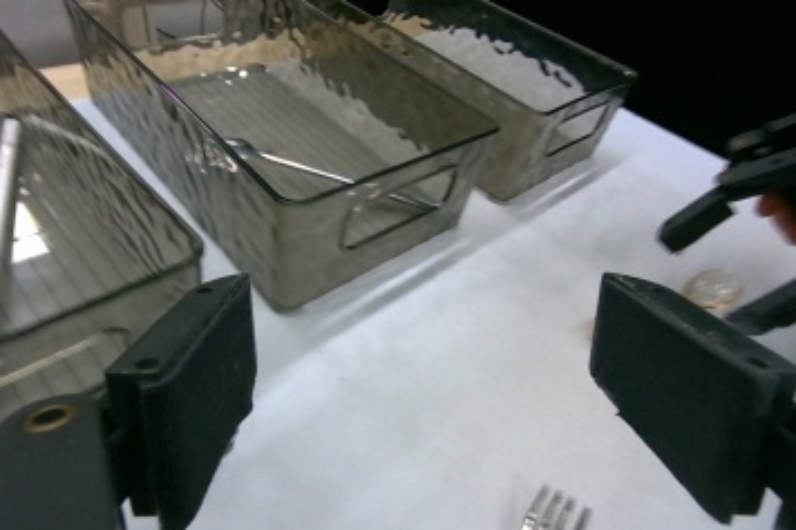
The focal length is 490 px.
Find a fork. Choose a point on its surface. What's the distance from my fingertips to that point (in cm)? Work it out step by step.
Where the fingertips would meet: at (427, 301), depth ≈ 11.4 cm
Fork: at (555, 515), depth ≈ 21.0 cm
Ahead = object depth - fingertip depth = 21.0 - 11.4 = 9.6 cm
Right of the fingertips ≈ 6.4 cm
Down from the fingertips ≈ 10.0 cm
Straight-line distance = sqrt(ahead^2 + right^2 + down^2) = sqrt(9.6^2 + 6.4^2 + 10.0^2) = 15.3 cm
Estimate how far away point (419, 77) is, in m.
0.317
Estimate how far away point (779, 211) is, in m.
0.280
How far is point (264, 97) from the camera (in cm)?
40.6
